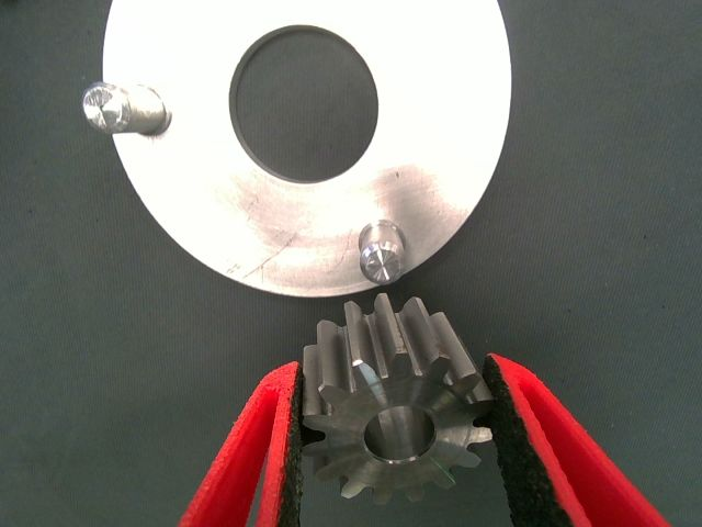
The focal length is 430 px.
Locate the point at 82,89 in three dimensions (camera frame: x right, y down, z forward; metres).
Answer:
(-0.097, -0.065, 0.150)

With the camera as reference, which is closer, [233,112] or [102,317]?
[233,112]

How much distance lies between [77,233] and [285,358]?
0.098 meters

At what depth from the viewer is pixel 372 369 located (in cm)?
8.1

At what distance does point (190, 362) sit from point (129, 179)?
81mm

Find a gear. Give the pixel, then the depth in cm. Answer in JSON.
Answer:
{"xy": [393, 410], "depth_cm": 9.0}

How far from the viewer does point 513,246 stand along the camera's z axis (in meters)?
0.161

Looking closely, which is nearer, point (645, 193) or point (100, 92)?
point (100, 92)

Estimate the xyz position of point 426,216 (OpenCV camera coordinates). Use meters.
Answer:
(0.026, -0.020, 0.155)

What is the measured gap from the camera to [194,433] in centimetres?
19.5

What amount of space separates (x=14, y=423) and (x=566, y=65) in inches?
10.90

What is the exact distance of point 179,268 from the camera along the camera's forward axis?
0.561ft

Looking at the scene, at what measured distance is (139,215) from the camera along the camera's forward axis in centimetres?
16.4

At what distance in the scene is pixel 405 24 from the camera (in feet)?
0.442

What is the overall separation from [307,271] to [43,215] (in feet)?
0.357

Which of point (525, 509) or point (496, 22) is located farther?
point (496, 22)

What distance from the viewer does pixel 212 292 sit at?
0.174 metres

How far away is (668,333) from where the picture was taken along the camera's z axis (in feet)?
0.560
